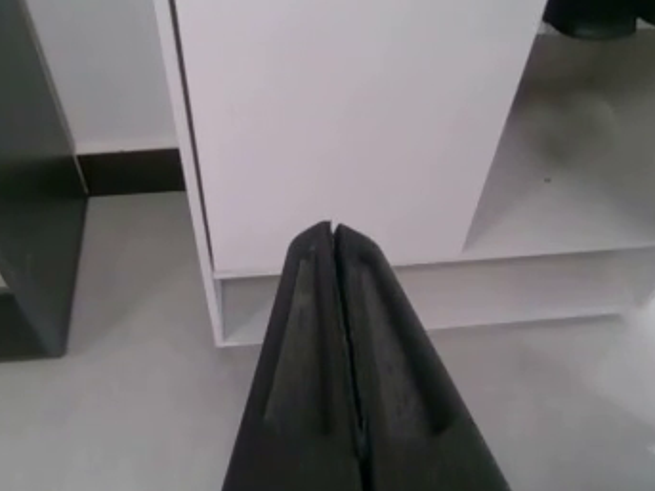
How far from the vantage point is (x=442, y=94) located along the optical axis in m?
0.402

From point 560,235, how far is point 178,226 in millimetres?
394

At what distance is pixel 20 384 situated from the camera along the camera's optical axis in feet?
1.811

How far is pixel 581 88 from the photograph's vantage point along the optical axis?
0.668 meters

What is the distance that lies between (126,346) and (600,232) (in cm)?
44.3

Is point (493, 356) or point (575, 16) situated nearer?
point (575, 16)

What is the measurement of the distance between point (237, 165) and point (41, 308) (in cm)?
24.1

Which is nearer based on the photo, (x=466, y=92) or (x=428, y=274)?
(x=466, y=92)

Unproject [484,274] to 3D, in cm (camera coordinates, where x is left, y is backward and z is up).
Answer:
(-15.3, -62.8, -2.9)

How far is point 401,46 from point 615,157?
1.095 ft

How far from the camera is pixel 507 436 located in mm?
561

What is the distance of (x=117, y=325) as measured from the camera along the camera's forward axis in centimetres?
60.0

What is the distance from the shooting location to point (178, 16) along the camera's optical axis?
0.330m

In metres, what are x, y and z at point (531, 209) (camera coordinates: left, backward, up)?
(-0.179, -0.566, 0.031)

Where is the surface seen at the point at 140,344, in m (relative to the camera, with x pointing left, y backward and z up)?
(0.182, -0.588, -0.097)

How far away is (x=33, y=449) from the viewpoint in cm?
51.5

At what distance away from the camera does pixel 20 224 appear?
491 millimetres

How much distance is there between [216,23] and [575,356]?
1.541ft

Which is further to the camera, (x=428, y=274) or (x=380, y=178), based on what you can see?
(x=428, y=274)

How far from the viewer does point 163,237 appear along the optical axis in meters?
0.678

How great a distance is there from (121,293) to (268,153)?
0.295 m
